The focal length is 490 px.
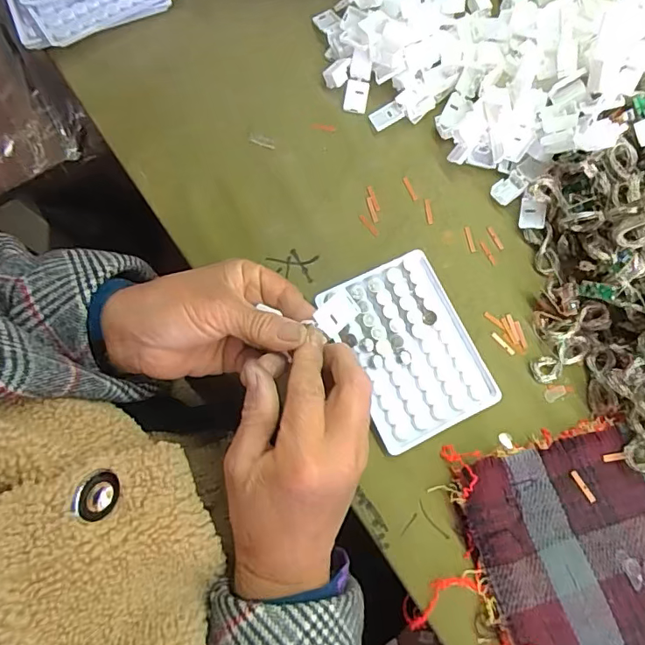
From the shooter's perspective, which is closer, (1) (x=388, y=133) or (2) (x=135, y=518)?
(2) (x=135, y=518)

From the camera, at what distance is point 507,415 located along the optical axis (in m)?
0.36

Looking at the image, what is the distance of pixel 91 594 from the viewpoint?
0.24 m

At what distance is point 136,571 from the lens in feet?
0.84

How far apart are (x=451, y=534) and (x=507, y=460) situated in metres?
0.07

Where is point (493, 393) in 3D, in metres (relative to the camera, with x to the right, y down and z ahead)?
(0.127, 0.052, 0.363)

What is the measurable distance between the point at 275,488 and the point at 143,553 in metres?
0.07

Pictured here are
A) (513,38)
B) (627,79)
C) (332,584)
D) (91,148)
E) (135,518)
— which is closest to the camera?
(135,518)

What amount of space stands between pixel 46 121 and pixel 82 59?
0.245 feet

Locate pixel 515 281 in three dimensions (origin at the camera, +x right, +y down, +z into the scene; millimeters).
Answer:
(155, -33, 383)

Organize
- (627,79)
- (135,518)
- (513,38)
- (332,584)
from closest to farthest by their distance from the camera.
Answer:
(135,518) < (332,584) < (627,79) < (513,38)

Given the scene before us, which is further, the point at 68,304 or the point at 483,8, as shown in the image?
the point at 483,8

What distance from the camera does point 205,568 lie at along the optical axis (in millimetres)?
290

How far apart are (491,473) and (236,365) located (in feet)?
0.61

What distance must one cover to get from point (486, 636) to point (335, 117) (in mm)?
403

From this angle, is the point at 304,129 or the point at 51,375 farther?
the point at 304,129

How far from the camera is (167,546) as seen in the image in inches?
10.43

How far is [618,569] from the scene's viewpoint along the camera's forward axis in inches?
12.94

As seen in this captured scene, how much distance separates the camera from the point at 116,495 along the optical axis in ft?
0.84

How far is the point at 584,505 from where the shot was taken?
0.34m

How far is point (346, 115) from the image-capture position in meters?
0.41

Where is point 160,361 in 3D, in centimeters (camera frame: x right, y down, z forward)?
(-9.8, 2.3, 30.9)

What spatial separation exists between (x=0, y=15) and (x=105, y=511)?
50.6 centimetres
